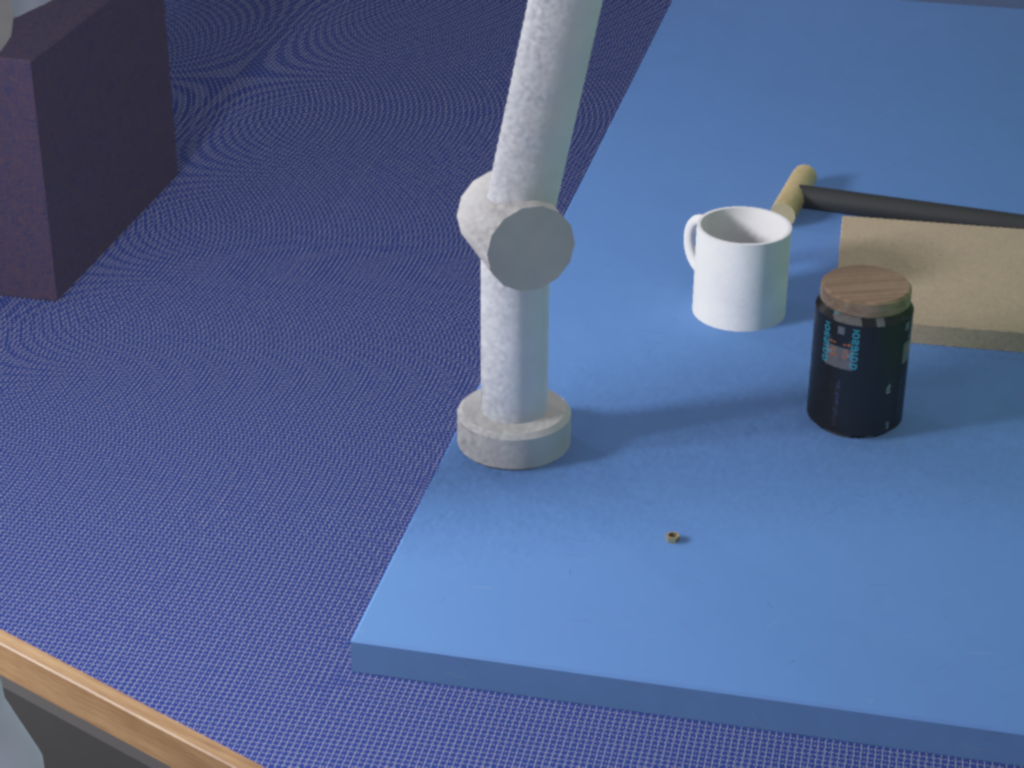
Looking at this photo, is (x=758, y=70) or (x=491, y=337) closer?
(x=491, y=337)

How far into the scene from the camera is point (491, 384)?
1656mm

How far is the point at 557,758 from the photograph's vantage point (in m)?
2.496

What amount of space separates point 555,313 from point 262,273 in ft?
6.080

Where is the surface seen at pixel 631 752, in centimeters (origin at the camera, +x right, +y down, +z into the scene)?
(14.7, 45.3, 250.7)

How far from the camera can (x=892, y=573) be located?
1539 mm

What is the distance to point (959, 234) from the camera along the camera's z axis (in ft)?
6.672

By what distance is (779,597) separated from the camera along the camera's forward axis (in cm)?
151.0

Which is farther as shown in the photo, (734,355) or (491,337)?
(734,355)

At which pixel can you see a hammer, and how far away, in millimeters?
[880,205], 2099 millimeters

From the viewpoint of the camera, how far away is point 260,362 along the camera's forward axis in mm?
3400

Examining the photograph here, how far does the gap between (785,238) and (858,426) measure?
0.773 feet

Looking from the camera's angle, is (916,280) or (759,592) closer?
(759,592)

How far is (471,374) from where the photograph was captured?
132.54 inches

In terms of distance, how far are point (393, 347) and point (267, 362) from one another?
21.4 cm

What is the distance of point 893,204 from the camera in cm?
209.6

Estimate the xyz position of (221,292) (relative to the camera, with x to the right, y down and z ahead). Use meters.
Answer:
(-0.517, -0.163, 3.633)

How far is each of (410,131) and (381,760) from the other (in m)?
2.081
